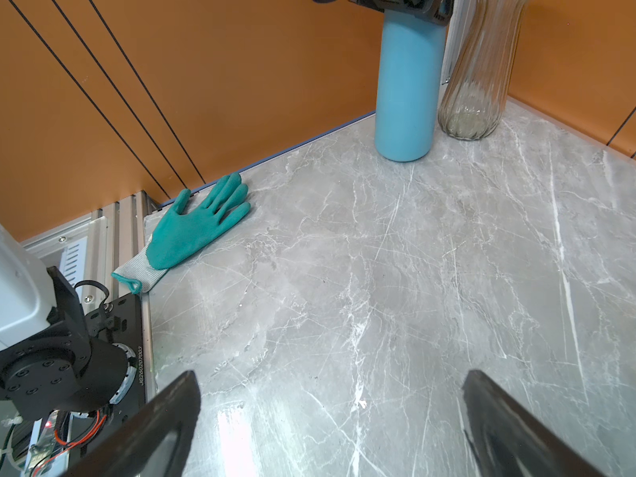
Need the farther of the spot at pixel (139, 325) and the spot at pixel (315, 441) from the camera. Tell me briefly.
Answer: The spot at pixel (139, 325) is further away.
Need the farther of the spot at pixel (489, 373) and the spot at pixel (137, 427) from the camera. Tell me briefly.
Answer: The spot at pixel (489, 373) is further away.
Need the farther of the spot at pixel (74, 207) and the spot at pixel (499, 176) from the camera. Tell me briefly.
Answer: The spot at pixel (74, 207) is further away.
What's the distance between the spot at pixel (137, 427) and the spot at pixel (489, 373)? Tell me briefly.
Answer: Just about 30.3 centimetres.
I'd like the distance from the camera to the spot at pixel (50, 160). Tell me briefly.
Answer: 43.3 centimetres or so.
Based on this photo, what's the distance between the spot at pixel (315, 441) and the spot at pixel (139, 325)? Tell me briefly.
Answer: 25.3 centimetres
